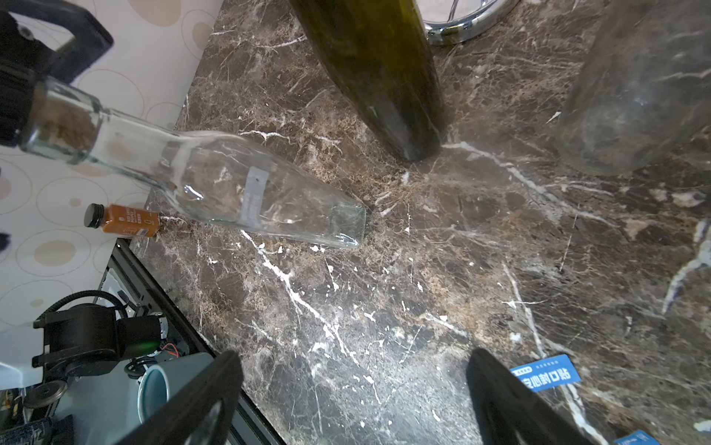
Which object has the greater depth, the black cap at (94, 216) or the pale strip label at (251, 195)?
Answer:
the black cap
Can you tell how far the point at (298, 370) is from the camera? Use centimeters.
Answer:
32.0 cm
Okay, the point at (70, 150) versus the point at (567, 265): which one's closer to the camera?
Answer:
the point at (70, 150)
